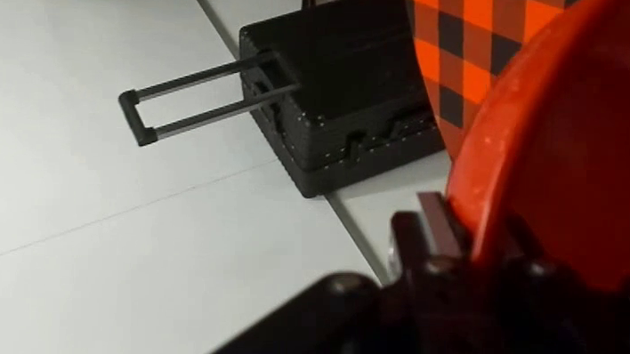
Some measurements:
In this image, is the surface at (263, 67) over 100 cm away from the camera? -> Yes.
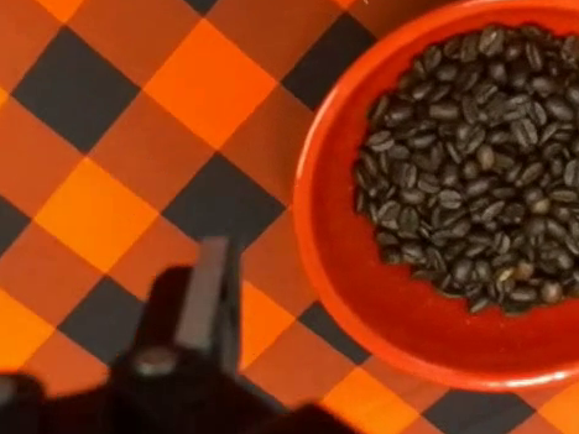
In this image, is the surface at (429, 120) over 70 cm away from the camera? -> No.
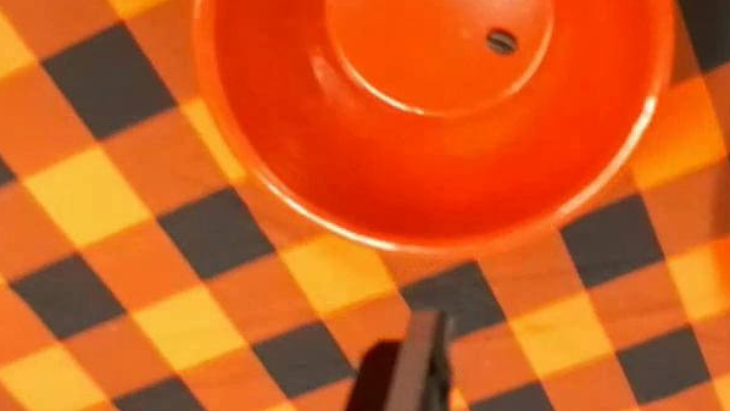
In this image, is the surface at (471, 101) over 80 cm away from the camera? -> No.
